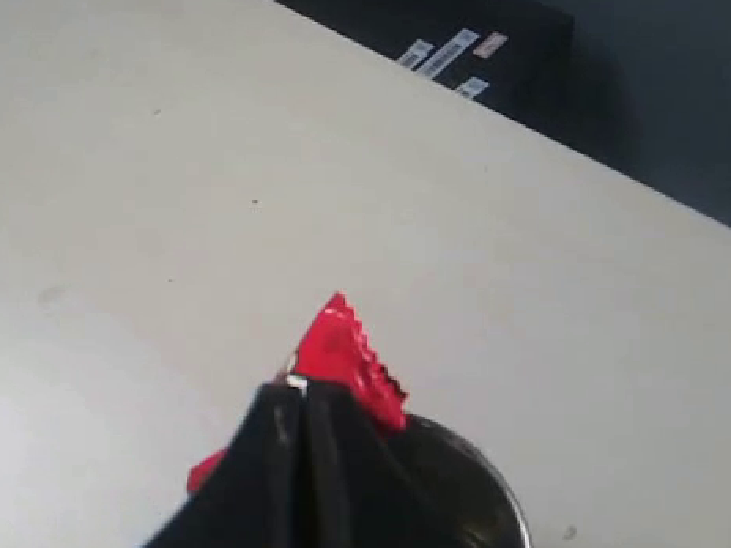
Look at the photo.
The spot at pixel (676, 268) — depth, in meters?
0.287
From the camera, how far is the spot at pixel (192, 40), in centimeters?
40.0
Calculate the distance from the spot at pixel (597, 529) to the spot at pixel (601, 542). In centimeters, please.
0.4
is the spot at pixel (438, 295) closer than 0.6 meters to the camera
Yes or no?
Yes.
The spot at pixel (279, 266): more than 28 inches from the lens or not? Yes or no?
No.
